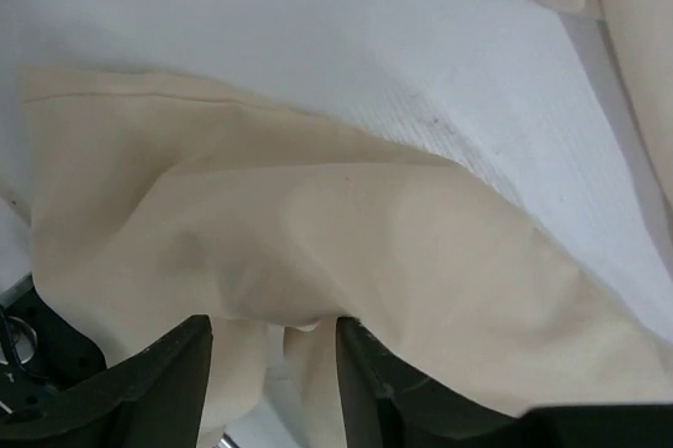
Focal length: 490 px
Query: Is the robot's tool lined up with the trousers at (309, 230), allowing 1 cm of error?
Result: No.
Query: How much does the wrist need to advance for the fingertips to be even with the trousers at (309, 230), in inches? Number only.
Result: 2.4
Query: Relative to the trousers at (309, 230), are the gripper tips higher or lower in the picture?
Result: Lower.
